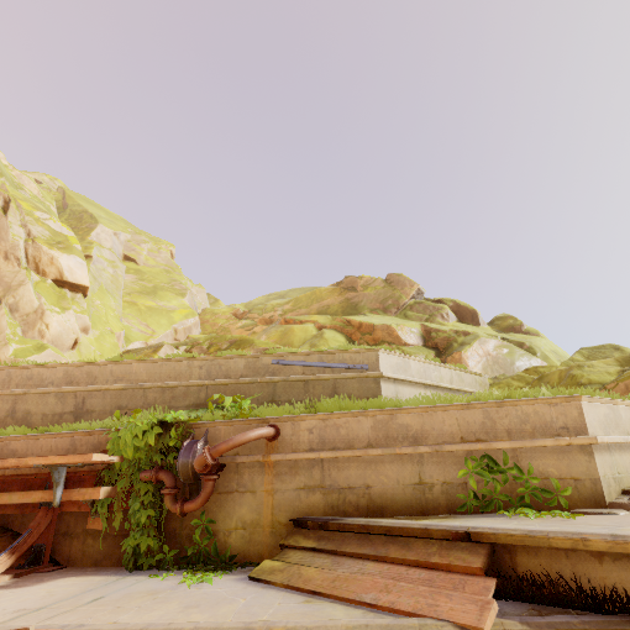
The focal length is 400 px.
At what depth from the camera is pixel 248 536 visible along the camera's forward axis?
551 cm

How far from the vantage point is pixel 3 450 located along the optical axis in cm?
707

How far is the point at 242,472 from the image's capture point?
584cm

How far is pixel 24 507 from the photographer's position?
6529 millimetres

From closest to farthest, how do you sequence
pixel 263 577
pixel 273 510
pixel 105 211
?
1. pixel 263 577
2. pixel 273 510
3. pixel 105 211

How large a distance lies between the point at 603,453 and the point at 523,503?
1.27 metres

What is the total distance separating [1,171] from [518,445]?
63.8 feet

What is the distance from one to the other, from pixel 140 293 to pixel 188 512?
15906 millimetres

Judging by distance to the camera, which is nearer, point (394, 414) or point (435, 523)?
point (435, 523)

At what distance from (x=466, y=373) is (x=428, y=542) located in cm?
704

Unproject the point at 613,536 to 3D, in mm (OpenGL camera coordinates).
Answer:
(2401, -1786, -2970)

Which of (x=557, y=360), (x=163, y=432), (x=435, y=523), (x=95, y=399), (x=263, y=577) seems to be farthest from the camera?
(x=557, y=360)

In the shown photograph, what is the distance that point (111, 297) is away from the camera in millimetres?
17701

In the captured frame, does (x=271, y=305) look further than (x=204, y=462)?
Yes

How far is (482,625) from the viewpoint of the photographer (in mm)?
2771

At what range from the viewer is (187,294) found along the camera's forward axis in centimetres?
2144

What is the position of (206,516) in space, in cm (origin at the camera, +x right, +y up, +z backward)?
(-152, -290, -576)

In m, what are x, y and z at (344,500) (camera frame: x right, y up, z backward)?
(0.42, -2.54, -5.33)

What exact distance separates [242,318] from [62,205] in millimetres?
11016

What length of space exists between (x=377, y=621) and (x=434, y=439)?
263cm

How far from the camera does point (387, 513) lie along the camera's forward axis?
5.14 meters

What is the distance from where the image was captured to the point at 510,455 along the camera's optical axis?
497 centimetres

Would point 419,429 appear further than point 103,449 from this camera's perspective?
No
